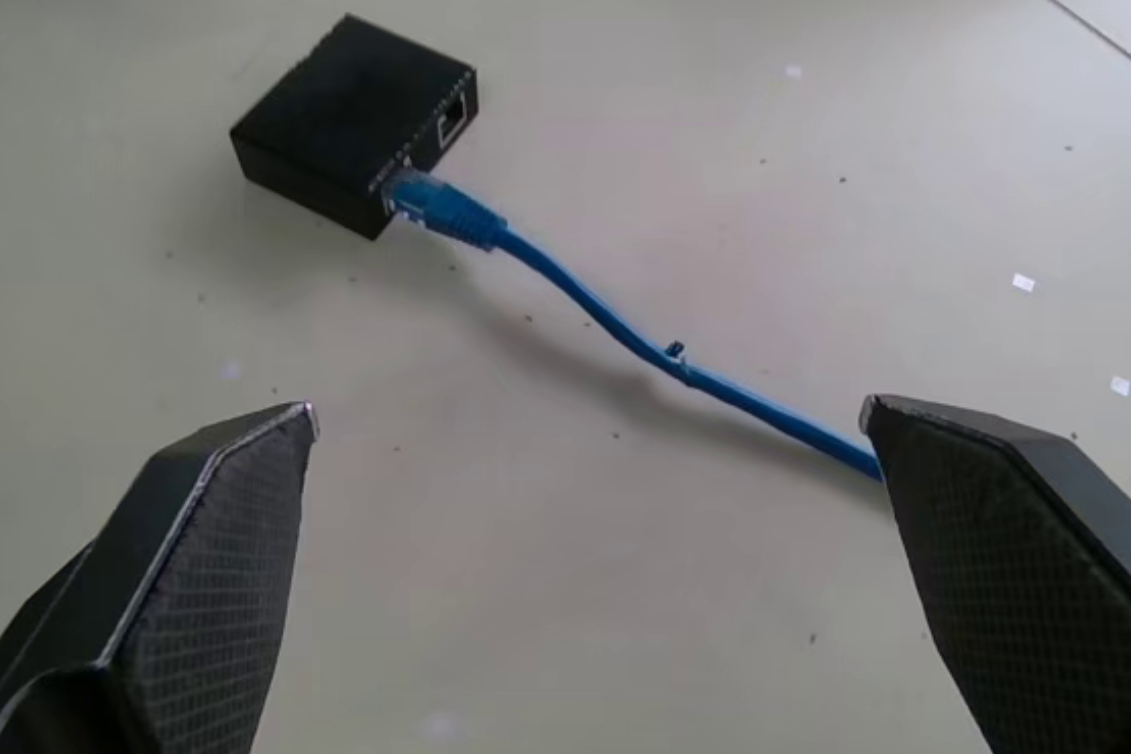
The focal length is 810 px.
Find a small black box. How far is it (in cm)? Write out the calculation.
Location: (373, 102)
Edge pixels: (293, 198), (417, 44)
Size in pixels = sqrt((417 - 293)**2 + (198 - 44)**2) = 198 px
Actual size ~ 5.7 cm
Depth = focal length * actual size / size in pixels = 810 * 5.7 / 198 = 23.3 cm
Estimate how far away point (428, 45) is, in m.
0.252
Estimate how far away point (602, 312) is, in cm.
20.0
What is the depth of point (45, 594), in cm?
6.2
